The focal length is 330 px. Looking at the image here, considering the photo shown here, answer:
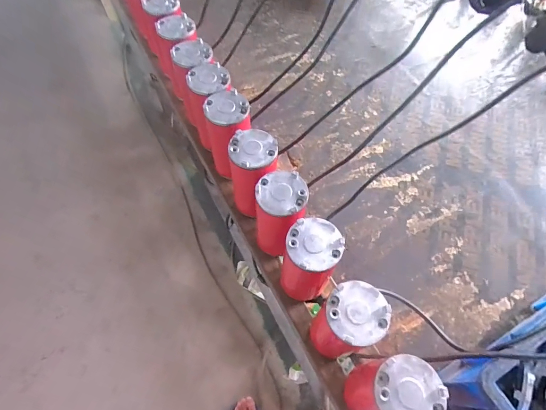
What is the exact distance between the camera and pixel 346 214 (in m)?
0.649

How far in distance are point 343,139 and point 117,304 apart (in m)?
1.071

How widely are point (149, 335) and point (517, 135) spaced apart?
133.4cm

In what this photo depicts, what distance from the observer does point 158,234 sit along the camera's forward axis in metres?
1.411

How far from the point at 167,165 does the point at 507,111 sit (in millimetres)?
1401

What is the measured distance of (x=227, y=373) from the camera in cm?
125.9

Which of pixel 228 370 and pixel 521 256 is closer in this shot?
pixel 521 256

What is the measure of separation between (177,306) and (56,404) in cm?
53.0

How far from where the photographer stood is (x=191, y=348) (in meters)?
1.282

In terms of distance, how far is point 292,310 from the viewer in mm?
560

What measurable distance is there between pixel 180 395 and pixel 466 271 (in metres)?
1.100

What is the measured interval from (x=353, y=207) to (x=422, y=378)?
0.346 metres

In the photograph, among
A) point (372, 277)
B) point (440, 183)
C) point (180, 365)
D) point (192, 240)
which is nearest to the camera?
point (372, 277)

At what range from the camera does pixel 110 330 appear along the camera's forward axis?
1.261m

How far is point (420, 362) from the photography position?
1.209 ft

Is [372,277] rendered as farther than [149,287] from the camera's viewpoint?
No

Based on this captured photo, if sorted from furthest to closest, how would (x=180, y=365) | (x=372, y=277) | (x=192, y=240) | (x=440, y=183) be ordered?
(x=192, y=240), (x=180, y=365), (x=440, y=183), (x=372, y=277)

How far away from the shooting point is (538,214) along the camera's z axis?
2.151ft

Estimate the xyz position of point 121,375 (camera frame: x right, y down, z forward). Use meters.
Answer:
(-0.557, 0.629, 1.215)

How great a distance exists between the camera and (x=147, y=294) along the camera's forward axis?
1.312m

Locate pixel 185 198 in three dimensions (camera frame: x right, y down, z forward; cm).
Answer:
(-42.8, -3.4, 162.2)

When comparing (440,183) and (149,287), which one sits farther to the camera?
(149,287)

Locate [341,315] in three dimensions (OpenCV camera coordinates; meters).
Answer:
(0.082, 0.132, 0.393)
